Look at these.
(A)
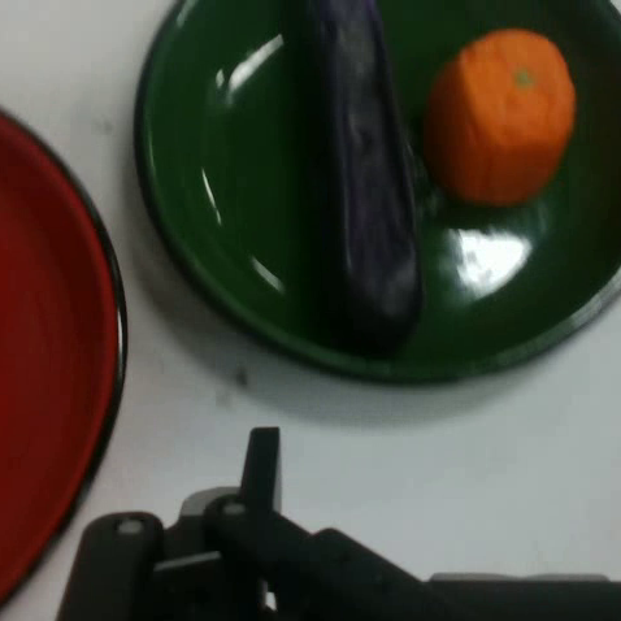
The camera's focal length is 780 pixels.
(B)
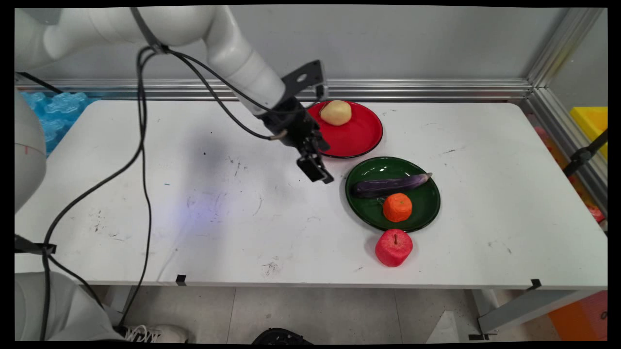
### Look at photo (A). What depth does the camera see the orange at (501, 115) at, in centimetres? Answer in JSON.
{"estimate_cm": 31.1}

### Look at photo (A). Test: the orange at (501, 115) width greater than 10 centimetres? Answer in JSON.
{"estimate": false}

